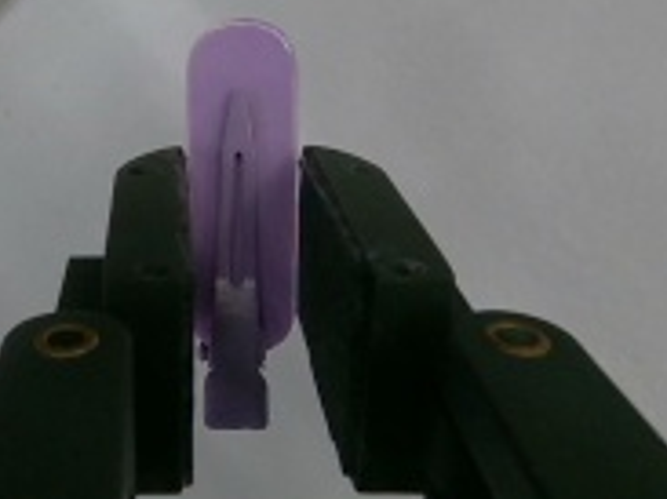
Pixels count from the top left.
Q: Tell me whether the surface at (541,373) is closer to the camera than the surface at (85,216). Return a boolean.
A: true
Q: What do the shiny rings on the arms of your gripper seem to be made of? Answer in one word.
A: Brass
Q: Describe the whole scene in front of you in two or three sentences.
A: A light purple hair clip is upright between the two dark jaws of my gripper. The jaws reach in from the bottom of the view, with a brassy ring visible on each side. Behind them is a plain, pale grey surface with nothing else on it.
